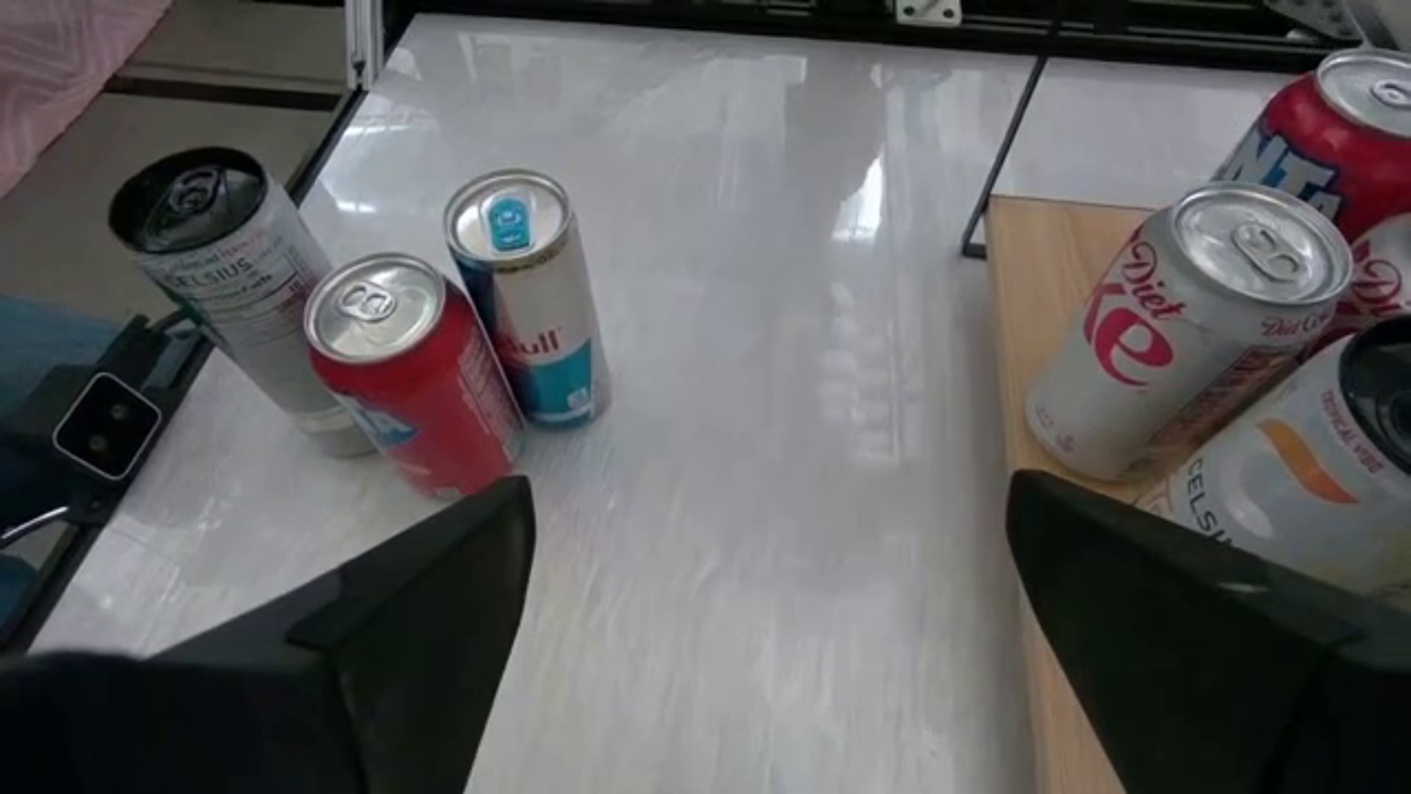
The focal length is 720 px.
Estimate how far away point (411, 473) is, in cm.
32.1
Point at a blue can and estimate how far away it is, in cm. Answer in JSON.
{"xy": [530, 296], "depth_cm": 28.9}
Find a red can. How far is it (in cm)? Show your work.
Position in the image: (411, 378)
Endpoints: (360, 422), (481, 323)
Size in the image = √((481 - 360)² + (422 - 323)²) = 156 px
True size ≈ 6.1 cm
Depth = focal length × true size / size in the image = 720 × 6.1 / 156 = 28.2 cm
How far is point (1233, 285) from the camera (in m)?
0.221
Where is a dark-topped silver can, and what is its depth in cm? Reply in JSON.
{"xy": [228, 281], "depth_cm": 25.7}
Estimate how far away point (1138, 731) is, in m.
0.080
